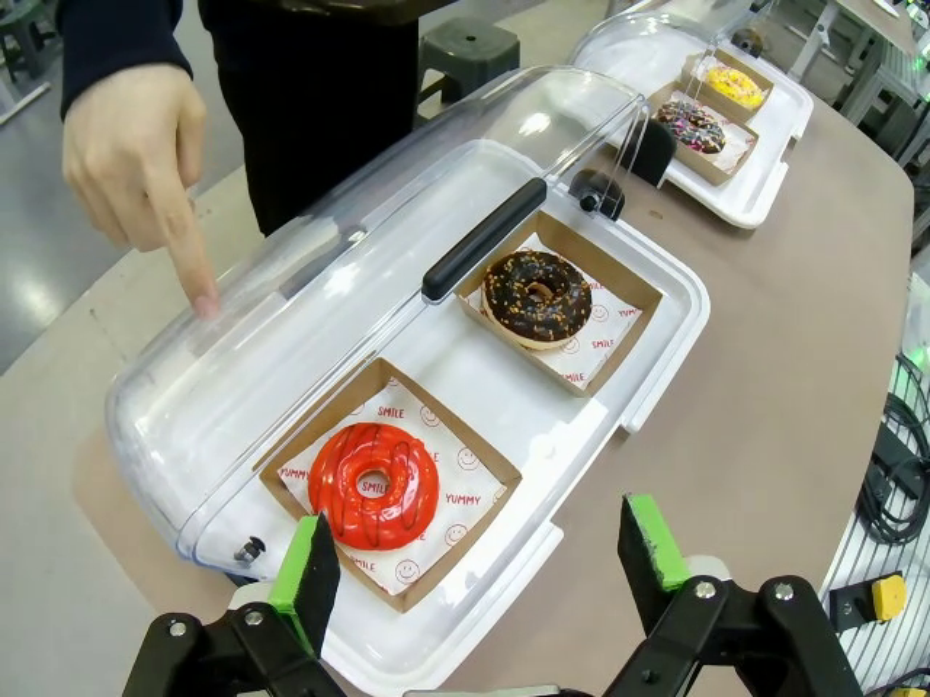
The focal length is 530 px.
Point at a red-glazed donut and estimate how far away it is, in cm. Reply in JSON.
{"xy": [388, 522], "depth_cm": 34.2}
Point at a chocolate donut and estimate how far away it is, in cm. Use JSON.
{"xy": [534, 294], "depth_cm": 43.7}
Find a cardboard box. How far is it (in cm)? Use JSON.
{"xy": [557, 235], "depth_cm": 48.3}
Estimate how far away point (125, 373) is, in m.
0.247
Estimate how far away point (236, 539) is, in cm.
33.6
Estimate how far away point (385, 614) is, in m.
0.343
